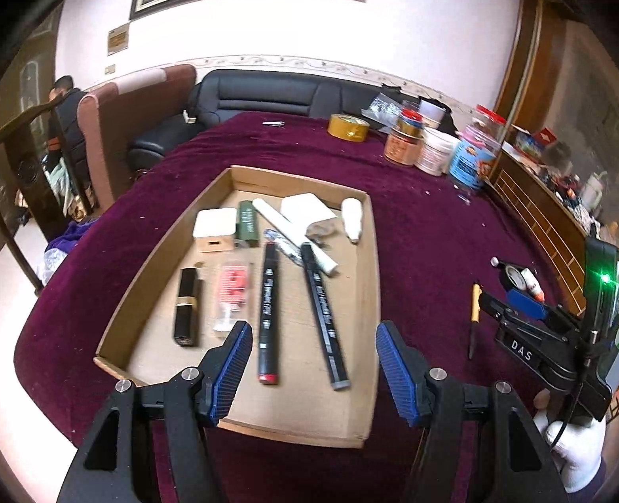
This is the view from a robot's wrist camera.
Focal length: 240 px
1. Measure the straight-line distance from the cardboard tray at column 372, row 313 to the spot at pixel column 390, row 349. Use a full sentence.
The Euclidean distance from the cardboard tray at column 372, row 313 to the spot at pixel column 390, row 349 measures 10.4 centimetres.
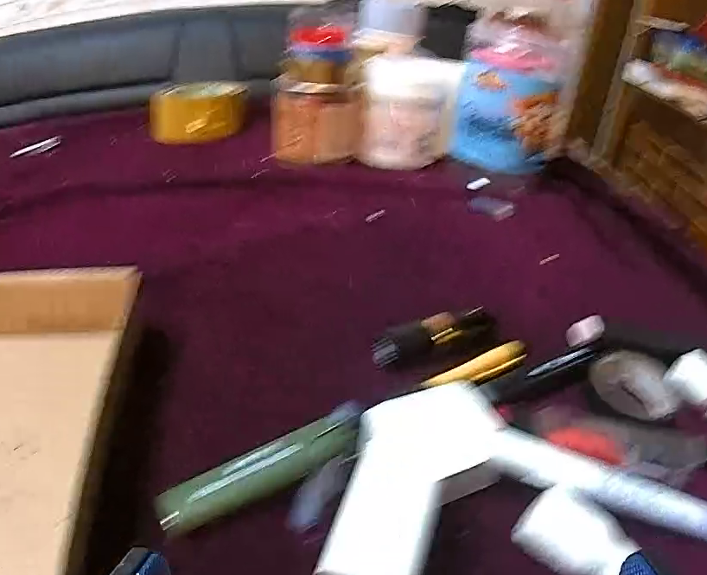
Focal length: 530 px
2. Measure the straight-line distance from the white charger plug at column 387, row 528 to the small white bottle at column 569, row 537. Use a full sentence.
The Euclidean distance from the white charger plug at column 387, row 528 to the small white bottle at column 569, row 537 measures 7.3 centimetres.
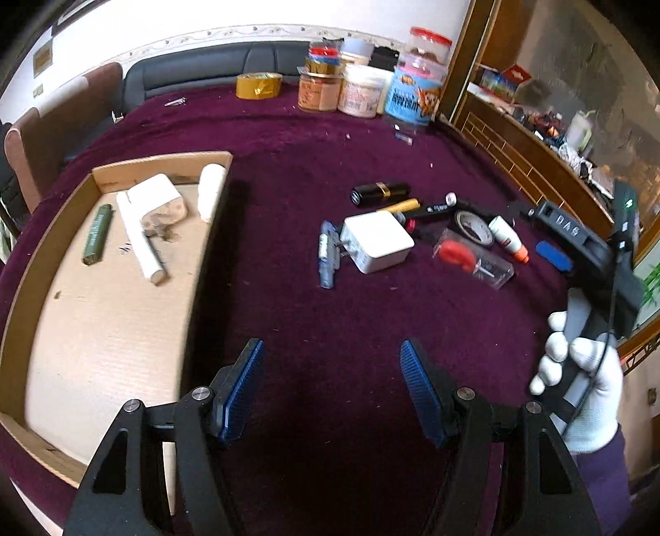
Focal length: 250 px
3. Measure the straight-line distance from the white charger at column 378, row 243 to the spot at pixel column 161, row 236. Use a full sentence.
The Euclidean distance from the white charger at column 378, row 243 to the spot at pixel column 161, row 236 measures 18.9 centimetres.
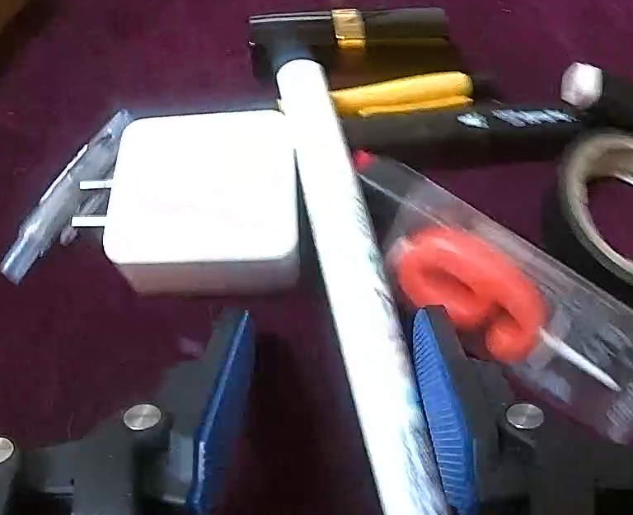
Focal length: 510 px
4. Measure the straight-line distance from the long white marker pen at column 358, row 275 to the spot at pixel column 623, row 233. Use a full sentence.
The Euclidean distance from the long white marker pen at column 358, row 275 to the spot at pixel column 623, row 233 measures 9.6 centimetres.
